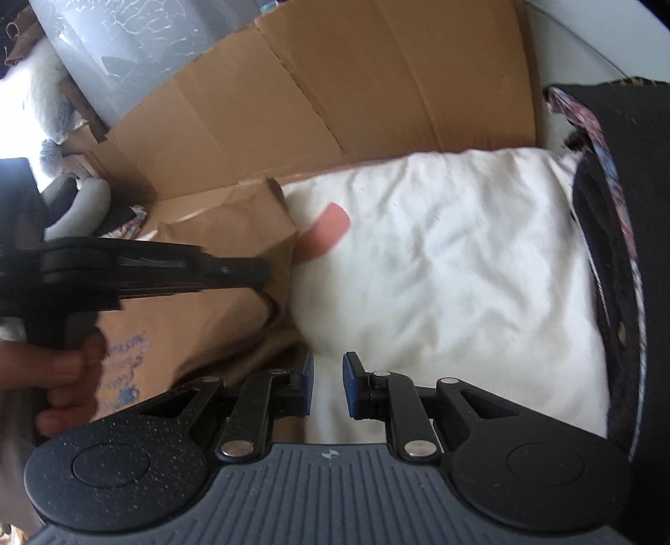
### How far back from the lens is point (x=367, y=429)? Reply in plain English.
Point (x=367, y=429) appears at a camera distance of 171 millimeters.

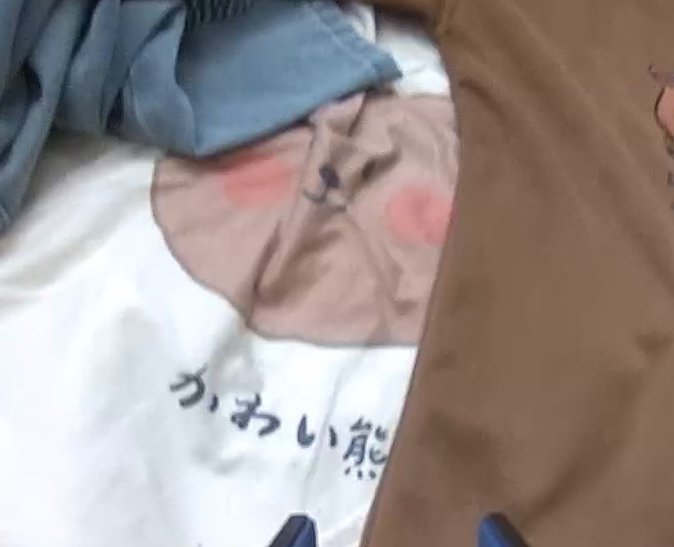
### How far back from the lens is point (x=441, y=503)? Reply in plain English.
Point (x=441, y=503) appears at a camera distance of 254 millimeters.

